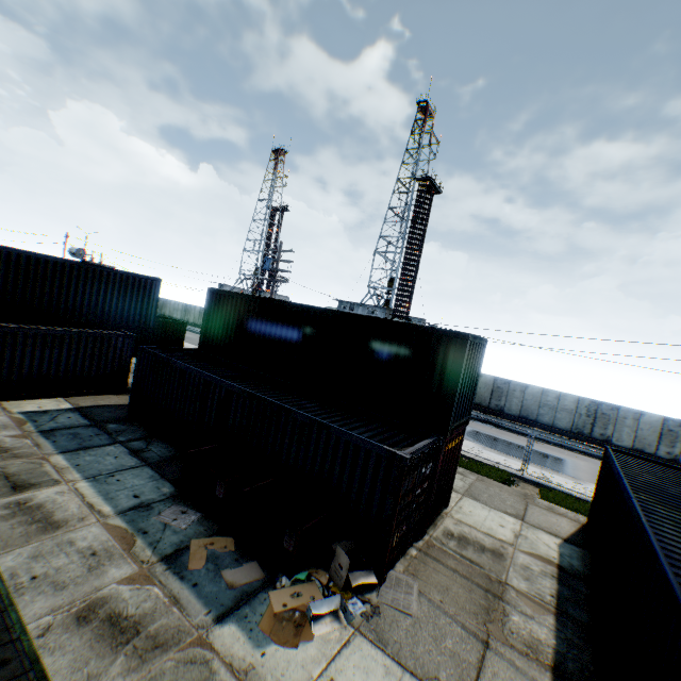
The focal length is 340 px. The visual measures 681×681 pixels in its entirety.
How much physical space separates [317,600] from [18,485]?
811cm

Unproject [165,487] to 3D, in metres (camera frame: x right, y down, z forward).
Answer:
(-5.02, 4.23, 9.77)

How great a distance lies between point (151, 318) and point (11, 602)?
1879 centimetres

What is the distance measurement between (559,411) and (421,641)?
25.8m

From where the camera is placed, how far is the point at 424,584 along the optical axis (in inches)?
313

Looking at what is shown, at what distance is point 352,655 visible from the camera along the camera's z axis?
5926 mm

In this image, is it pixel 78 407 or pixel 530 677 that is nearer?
pixel 530 677

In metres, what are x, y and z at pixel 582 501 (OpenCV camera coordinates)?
(10.40, 6.93, 14.63)

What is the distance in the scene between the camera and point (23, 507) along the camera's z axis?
7.94 metres

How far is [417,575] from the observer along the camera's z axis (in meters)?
8.23

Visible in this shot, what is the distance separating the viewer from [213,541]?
803 centimetres

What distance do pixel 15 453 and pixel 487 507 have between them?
50.6 ft

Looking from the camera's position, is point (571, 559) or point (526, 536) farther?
point (526, 536)

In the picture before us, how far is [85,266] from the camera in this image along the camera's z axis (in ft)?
52.1

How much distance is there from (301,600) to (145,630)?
2771 millimetres

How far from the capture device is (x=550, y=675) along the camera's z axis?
6297mm

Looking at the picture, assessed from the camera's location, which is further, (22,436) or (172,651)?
(22,436)

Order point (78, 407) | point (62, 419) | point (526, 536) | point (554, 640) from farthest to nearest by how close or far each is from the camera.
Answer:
point (78, 407) > point (62, 419) > point (526, 536) > point (554, 640)

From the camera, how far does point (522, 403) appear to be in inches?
1117

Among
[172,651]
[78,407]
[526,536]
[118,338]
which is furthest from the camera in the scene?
[118,338]

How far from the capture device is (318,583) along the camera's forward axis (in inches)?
291

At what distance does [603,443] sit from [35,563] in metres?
31.7

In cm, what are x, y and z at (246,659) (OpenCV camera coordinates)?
(-153, 517, 553)
